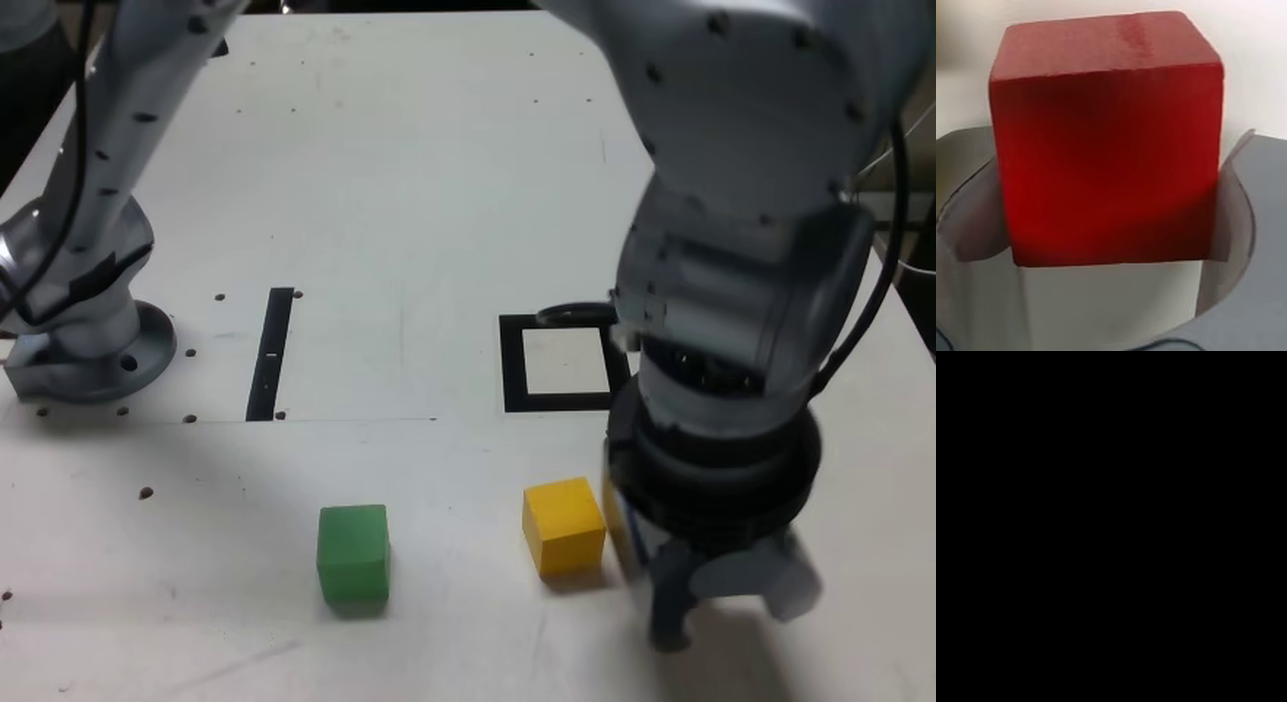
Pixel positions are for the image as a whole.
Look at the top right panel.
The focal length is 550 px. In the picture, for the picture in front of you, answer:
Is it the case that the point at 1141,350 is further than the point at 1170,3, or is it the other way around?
the point at 1170,3

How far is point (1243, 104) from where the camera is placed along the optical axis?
7.28 inches

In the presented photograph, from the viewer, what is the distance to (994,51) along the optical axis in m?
0.16

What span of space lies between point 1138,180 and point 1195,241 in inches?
0.69

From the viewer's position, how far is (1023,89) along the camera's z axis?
0.09m

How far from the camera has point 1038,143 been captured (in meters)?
0.10

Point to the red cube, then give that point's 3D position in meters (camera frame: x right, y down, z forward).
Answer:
[1106, 142], at (-0.001, -0.006, 0.096)

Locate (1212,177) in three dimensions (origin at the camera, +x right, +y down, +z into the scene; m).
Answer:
(0.017, 0.000, 0.102)

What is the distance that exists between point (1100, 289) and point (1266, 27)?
0.347ft

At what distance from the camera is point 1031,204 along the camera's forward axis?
0.10 metres

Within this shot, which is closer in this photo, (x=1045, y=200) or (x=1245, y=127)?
(x=1045, y=200)

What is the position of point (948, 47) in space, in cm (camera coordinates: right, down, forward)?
(-4.7, -3.7, 15.4)

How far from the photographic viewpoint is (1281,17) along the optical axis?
0.17 metres

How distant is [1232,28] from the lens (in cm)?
17.1

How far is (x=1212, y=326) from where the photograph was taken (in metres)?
0.07

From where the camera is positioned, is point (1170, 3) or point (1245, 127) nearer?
point (1170, 3)

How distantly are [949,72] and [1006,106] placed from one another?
0.243 ft

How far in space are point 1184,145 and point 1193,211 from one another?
0.01 metres
